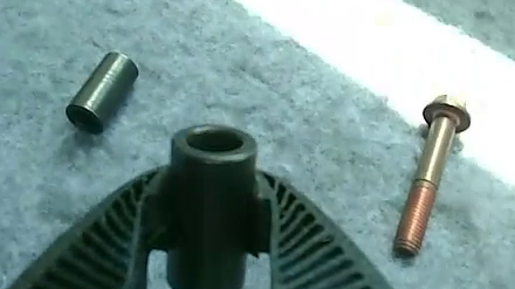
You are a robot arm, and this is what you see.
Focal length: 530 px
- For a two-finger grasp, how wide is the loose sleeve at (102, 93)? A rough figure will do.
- 17mm
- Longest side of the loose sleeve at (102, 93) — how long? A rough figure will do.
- 37mm
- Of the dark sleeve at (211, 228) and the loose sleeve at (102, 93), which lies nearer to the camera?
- the dark sleeve
